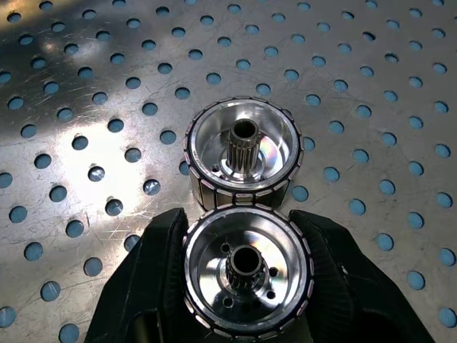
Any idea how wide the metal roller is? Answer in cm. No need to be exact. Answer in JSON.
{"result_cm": 3}
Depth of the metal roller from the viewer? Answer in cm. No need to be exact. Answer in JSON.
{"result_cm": 9}
